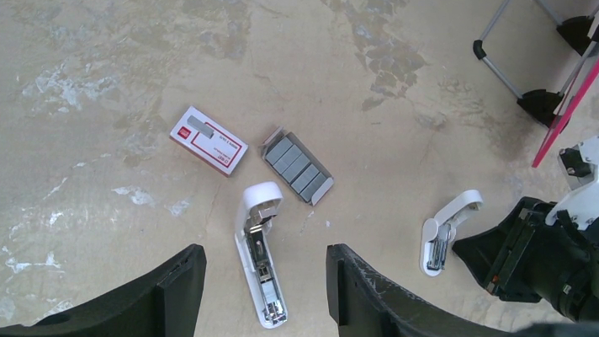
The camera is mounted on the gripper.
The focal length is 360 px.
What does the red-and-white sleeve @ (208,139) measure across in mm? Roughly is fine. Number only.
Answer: 37
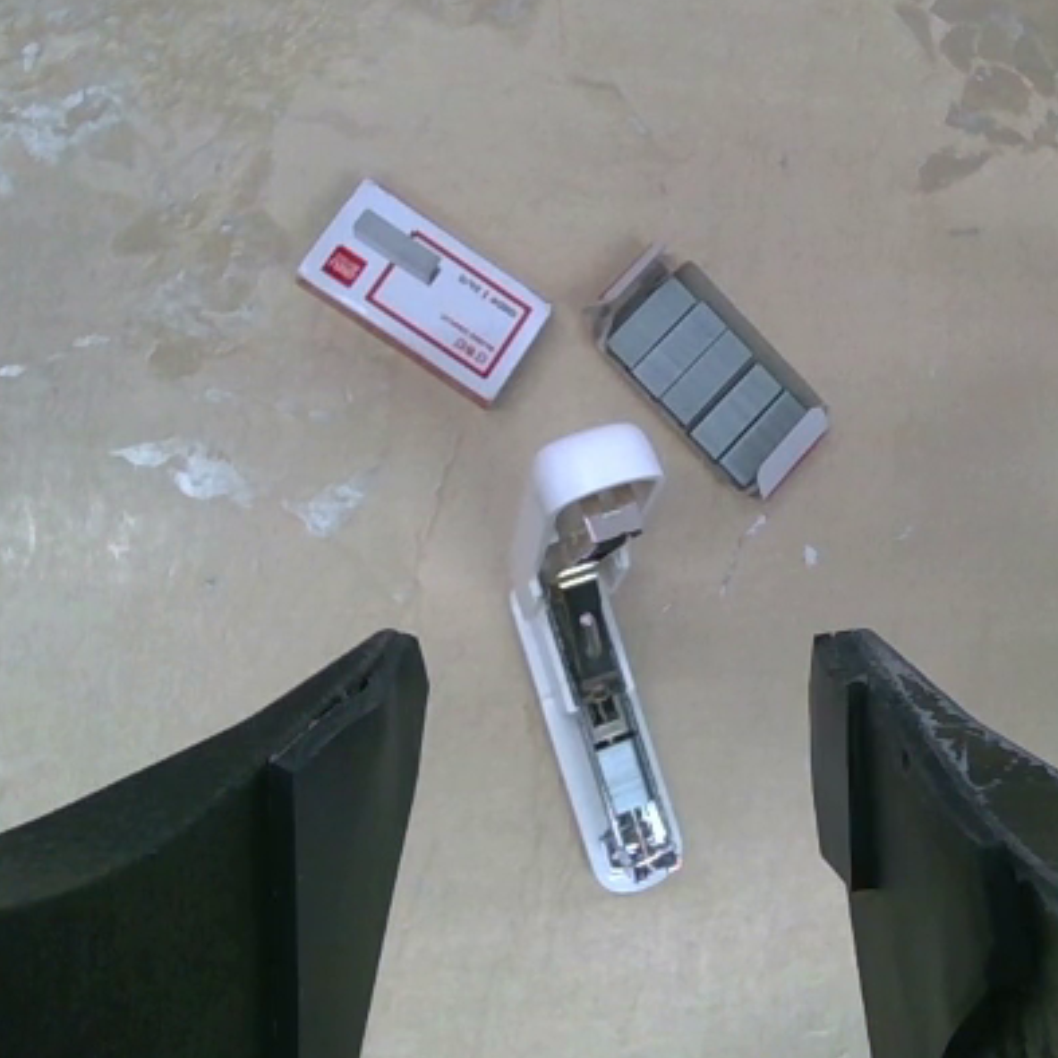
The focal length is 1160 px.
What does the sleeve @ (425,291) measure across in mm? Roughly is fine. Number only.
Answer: 36
